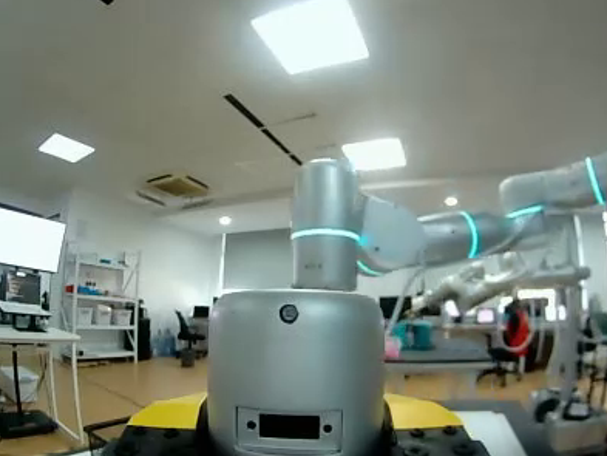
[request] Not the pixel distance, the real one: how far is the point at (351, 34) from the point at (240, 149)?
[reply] 1.935 m
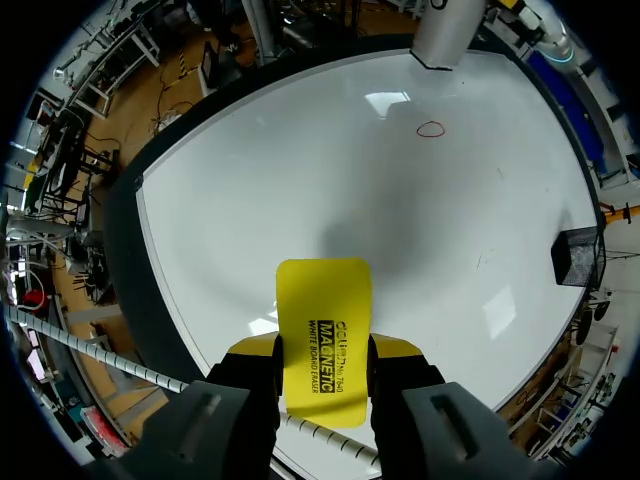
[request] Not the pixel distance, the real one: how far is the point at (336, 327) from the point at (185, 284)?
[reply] 0.191 m
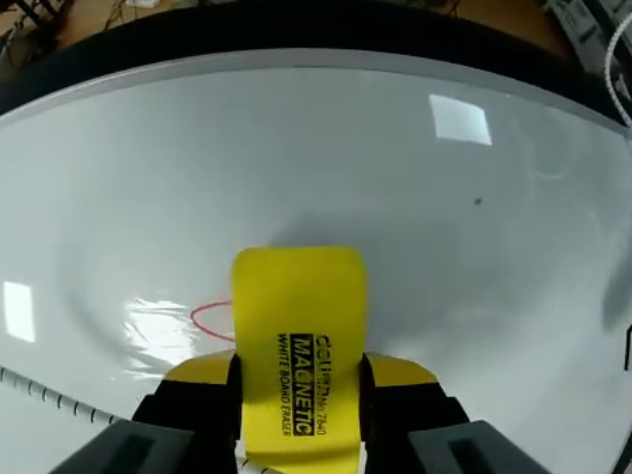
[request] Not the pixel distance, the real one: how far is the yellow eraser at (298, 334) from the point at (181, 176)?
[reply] 0.105 m
